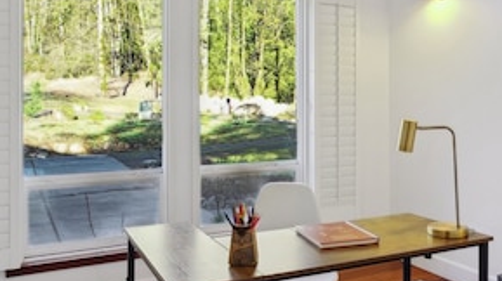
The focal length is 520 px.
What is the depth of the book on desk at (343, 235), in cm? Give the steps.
Endpoints: (296, 228), (378, 243)
Physical size ~ 33.4 cm
Size in pixels = sqrt((378 - 296)**2 + (243 - 228)**2) = 83 px
Distance = focal length * physical size / size in pixels = 520 * 33.4 / 83 = 209.3 cm
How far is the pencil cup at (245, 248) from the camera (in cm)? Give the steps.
Endpoints: (243, 227), (243, 269)
Physical size ~ 14.0 cm
Size in pixels = 269 - 227 = 42 px
Distance = focal length * physical size / size in pixels = 520 * 14.0 / 42 = 173.3 cm
